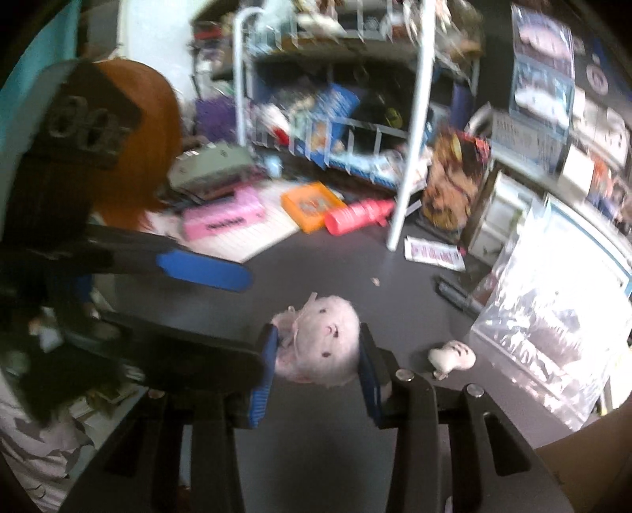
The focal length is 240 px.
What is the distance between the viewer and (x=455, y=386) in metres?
0.17

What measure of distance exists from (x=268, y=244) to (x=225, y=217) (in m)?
0.07

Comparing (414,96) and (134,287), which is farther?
(134,287)

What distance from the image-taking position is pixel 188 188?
0.33m

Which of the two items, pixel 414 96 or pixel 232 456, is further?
pixel 414 96

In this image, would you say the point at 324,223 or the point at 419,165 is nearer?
the point at 419,165

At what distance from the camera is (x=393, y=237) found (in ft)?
0.93

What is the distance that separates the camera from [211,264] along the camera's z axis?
5.41 inches

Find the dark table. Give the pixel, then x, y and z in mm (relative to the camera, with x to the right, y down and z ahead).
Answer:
(324,442), at (7, 125, 140)

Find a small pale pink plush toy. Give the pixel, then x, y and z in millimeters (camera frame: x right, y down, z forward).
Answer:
(320,347), at (2, 35, 100)

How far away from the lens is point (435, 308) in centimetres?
22.9

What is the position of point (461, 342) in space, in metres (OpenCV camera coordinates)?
(0.143, 0.074, 0.198)

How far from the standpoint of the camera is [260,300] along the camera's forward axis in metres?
0.23

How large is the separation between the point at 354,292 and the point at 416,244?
126 millimetres

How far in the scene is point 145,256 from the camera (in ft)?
0.37

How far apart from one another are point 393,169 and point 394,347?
0.20 m

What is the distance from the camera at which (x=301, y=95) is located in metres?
0.34

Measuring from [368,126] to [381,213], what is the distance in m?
0.12

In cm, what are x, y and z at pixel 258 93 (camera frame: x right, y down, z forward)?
(-11.4, -34.6, 38.4)
